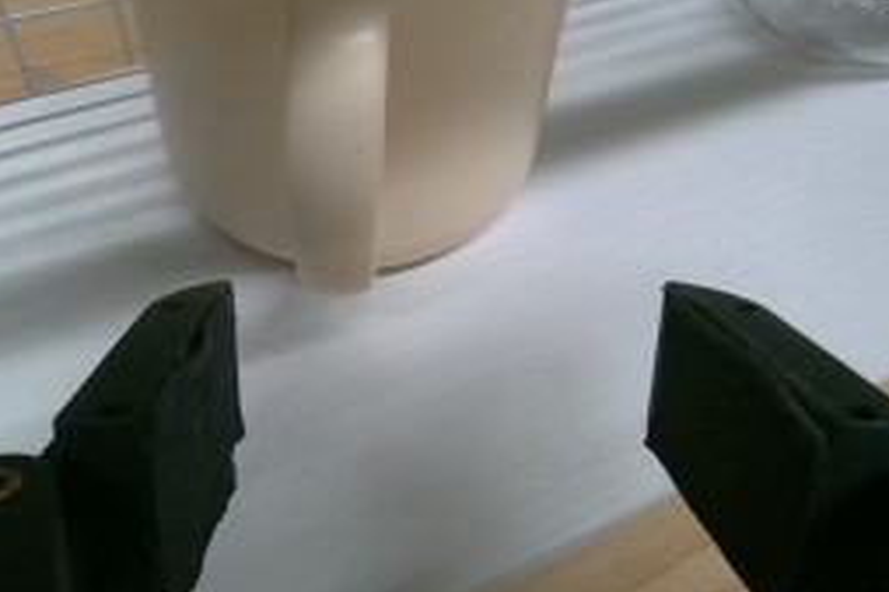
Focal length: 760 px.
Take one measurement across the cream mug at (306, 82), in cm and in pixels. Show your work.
Actual size ≈ 7.2 cm
Edge pixels: (152, 82), (547, 82)
Size in pixels = 547 − 152 = 395 px
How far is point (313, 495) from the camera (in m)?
0.135
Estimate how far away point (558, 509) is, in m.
0.135
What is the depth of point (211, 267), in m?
0.162
